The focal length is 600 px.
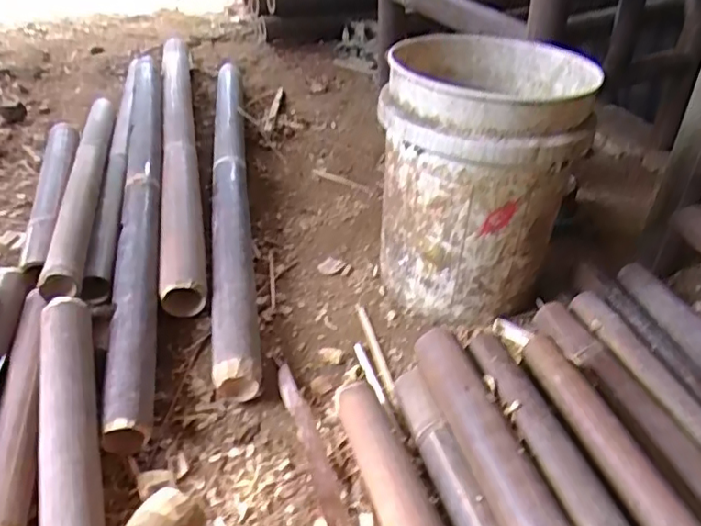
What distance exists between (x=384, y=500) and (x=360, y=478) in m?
0.063

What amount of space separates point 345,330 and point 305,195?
419mm

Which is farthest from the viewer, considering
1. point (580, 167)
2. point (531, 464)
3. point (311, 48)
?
point (311, 48)

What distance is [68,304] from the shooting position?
770 mm

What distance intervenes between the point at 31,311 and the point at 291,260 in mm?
423

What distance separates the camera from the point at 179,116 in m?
1.719

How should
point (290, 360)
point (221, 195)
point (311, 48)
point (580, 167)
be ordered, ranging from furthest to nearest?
point (311, 48) → point (580, 167) → point (221, 195) → point (290, 360)

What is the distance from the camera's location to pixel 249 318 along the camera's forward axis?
853 millimetres

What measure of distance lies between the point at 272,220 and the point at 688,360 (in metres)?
0.744

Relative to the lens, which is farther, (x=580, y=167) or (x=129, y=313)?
(x=580, y=167)

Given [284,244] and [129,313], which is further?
[284,244]

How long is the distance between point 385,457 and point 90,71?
4.590 feet

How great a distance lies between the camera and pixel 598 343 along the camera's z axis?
0.846m

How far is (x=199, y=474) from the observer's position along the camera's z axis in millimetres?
699

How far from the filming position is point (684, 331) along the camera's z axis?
2.823 ft

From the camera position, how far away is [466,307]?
3.030 feet

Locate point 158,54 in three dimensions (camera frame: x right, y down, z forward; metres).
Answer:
(-0.497, -0.538, 1.572)

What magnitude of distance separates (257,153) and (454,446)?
2.838ft

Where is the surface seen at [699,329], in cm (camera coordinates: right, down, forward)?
(49.7, 9.4, 85.3)

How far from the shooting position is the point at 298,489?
2.233 ft

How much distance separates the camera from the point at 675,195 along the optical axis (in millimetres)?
968

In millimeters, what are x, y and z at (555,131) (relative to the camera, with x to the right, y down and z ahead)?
(265, -169, 778)
